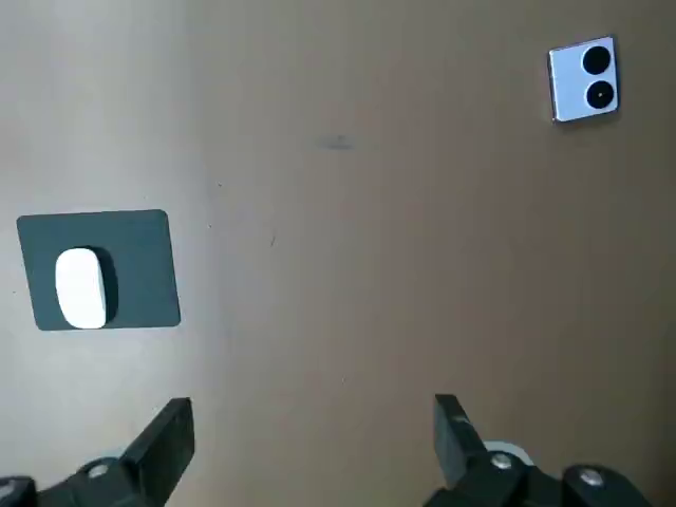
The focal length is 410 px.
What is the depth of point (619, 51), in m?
0.494
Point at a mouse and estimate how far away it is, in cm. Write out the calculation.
Location: (80, 290)
Endpoints: (76, 248), (84, 328)
Size in the image = √((84 − 76)² + (328 − 248)²) = 80 px
Physical size ≈ 11.0 cm
Depth = focal length × physical size ÷ size in the image = 410 × 11.0 ÷ 80 = 56.4 cm
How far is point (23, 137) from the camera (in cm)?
52.7
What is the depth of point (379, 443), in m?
0.597
